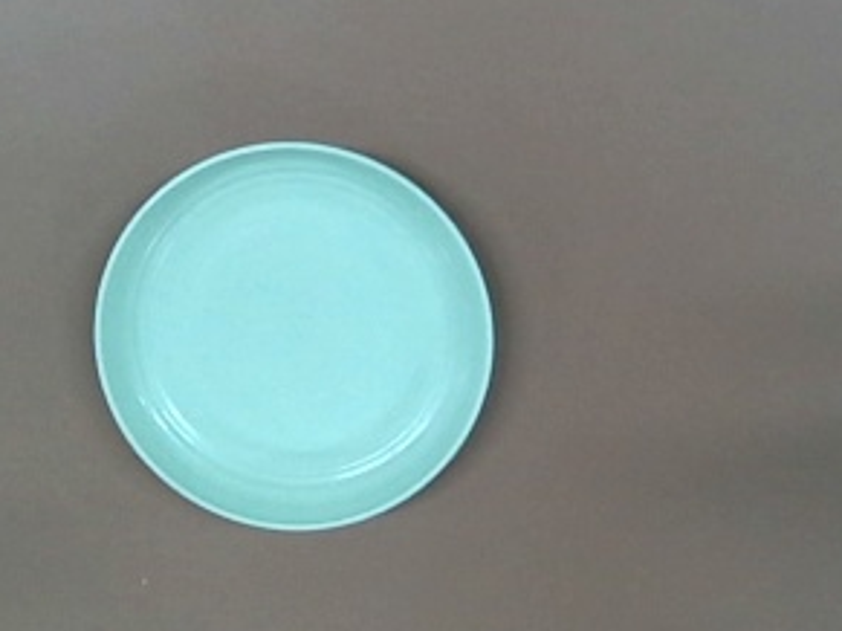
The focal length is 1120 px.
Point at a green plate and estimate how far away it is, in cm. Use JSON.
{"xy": [299, 334], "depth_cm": 57.7}
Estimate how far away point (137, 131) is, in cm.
56.6
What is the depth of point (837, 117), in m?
0.556
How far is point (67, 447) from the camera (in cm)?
59.7
